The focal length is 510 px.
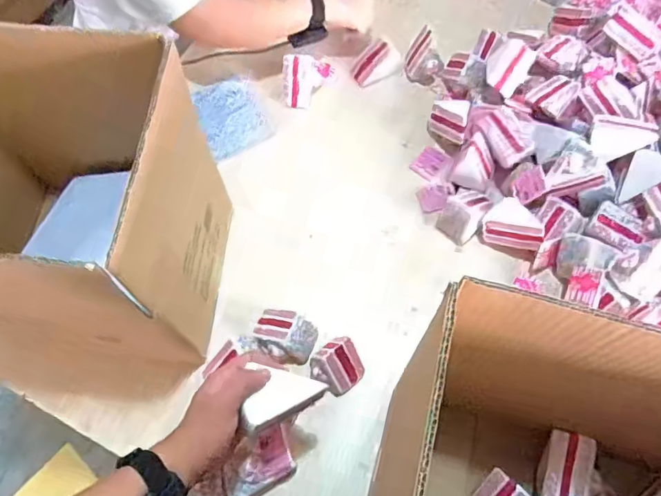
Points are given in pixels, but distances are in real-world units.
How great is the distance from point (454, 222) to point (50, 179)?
63.9 cm

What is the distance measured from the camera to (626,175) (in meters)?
0.782

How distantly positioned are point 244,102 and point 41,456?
1.107 metres

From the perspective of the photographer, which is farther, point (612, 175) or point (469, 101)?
point (469, 101)

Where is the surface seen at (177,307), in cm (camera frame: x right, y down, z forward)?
(-18.0, 6.9, 60.6)

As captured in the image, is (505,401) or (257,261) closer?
(505,401)

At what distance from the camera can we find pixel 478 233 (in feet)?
2.702

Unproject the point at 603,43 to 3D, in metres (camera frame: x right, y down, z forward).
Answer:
(0.482, -0.362, 0.910)

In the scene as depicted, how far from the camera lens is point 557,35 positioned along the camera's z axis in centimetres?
88.0

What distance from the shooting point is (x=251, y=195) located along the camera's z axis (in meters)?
0.910

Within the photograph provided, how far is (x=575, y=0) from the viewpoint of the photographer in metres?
1.009

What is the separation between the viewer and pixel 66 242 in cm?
73.5

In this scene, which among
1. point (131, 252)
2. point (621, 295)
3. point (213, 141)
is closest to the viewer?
point (131, 252)

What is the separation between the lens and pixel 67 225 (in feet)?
2.435

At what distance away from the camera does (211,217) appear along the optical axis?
717mm

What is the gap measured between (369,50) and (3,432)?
133.9 centimetres

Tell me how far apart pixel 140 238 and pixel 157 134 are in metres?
0.101

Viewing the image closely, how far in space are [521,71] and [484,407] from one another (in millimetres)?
530

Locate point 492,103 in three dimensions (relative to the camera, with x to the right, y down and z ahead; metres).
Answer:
(0.269, -0.239, 0.852)

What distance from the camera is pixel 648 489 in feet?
2.008

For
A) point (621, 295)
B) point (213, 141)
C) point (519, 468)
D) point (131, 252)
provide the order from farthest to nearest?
point (213, 141) > point (621, 295) > point (519, 468) > point (131, 252)

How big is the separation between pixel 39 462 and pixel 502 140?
138.4 centimetres

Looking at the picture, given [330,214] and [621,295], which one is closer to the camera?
[621,295]
